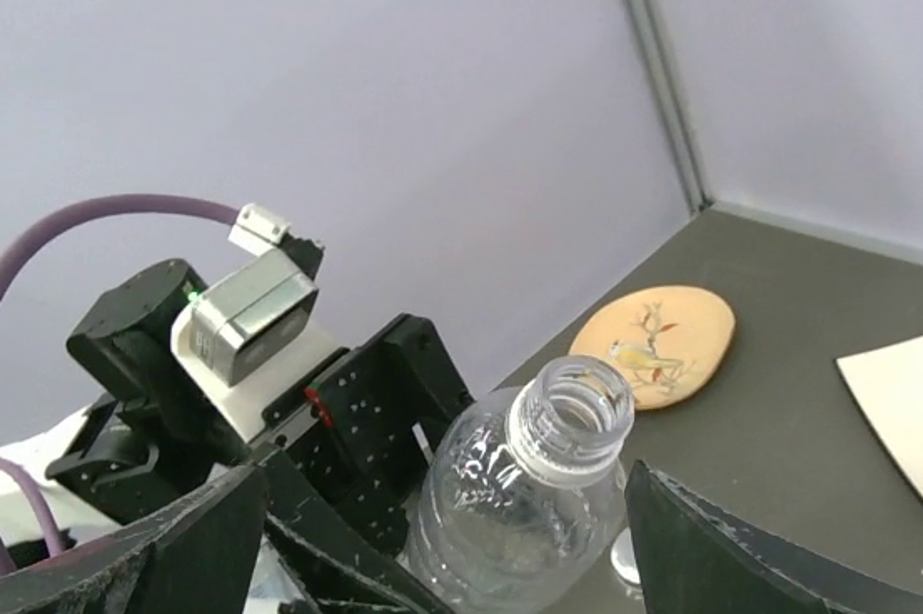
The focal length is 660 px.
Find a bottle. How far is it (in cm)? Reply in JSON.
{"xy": [521, 506], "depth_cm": 19.9}
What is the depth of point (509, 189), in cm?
84.0
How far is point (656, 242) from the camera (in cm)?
99.0
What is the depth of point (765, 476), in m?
0.621
